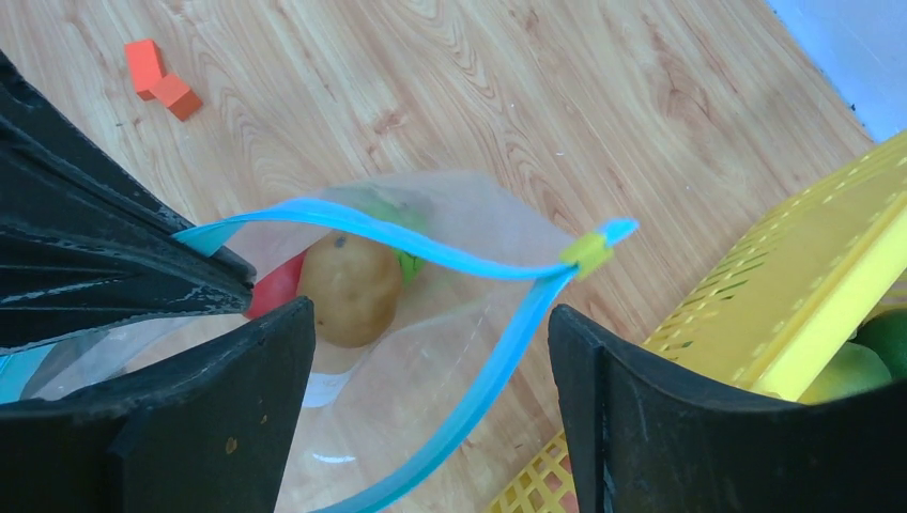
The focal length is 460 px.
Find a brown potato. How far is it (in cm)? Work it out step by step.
Pixel: (351, 278)
Opposite edges: (300, 277), (396, 304)
Apparent size = √((396 − 300)² + (304 − 277)²) = 100 px
True size ≈ 6.2 cm
Depth = focal length × true size / apparent size = 460 × 6.2 / 100 = 28.5 cm
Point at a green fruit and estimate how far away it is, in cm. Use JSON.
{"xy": [855, 373], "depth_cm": 29.4}
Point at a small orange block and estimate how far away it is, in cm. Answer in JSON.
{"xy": [171, 91], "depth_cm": 38.7}
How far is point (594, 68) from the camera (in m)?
0.449
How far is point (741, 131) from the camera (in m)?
0.447
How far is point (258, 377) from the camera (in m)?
0.105
